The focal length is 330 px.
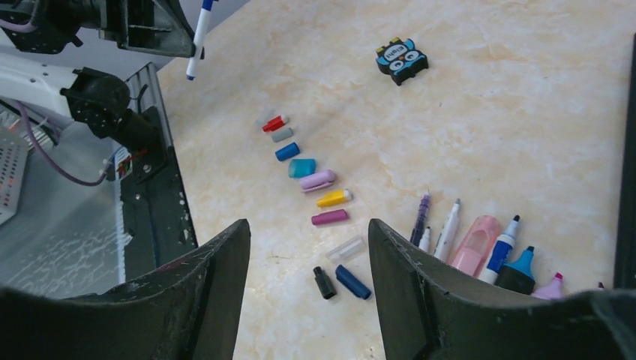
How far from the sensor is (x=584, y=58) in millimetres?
346

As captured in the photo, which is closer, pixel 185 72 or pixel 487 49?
pixel 487 49

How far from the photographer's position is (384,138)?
1.322ft

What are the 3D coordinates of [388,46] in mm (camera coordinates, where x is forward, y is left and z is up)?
(455, -98, 191)

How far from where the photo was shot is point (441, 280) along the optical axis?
0.08m

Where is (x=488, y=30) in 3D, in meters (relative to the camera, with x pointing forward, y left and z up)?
(0.421, -0.223, 0.199)

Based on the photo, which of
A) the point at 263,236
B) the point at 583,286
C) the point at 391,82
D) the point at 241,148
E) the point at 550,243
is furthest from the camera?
the point at 241,148

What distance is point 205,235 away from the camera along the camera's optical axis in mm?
444

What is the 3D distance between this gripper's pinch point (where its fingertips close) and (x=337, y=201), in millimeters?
228

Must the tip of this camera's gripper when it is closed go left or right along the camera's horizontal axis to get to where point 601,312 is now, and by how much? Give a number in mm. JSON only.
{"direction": "right", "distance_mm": 34}

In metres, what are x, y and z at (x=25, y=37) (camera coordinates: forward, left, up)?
(0.386, 0.352, 0.174)

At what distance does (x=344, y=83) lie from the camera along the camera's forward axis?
482 mm

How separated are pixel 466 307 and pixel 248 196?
41.0cm

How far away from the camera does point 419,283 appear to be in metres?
0.08

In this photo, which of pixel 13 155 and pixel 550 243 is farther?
pixel 13 155

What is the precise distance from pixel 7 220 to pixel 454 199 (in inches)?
34.93

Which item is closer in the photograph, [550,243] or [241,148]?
[550,243]

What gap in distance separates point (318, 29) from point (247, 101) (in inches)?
7.26

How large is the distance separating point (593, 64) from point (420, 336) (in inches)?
16.04

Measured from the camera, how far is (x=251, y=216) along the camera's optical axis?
42.7 cm

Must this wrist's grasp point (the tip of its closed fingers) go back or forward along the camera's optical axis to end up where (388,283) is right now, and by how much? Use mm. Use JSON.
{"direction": "back", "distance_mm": 39}

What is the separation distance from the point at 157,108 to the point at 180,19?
391 mm

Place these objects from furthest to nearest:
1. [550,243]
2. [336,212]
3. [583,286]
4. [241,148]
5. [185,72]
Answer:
[185,72]
[241,148]
[336,212]
[550,243]
[583,286]

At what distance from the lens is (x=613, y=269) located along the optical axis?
0.24 m

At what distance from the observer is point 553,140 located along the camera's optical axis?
1.041 feet

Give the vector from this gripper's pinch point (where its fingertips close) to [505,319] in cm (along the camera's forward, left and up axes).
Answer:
(-10.3, -3.1, 0.1)

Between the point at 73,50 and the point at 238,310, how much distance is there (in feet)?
2.84
